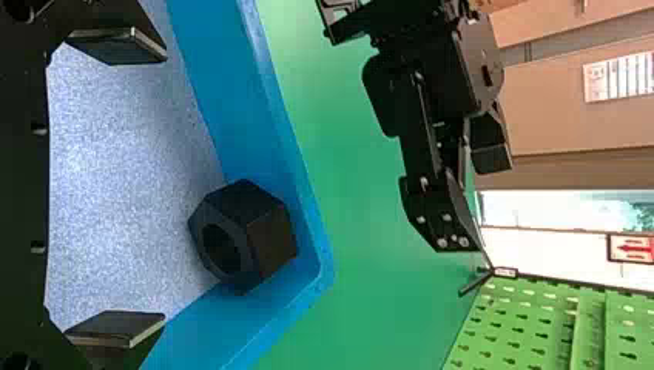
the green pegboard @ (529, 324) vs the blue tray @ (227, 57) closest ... the blue tray
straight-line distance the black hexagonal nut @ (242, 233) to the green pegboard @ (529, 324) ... 83.0 centimeters
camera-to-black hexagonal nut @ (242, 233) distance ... 26.3 centimeters
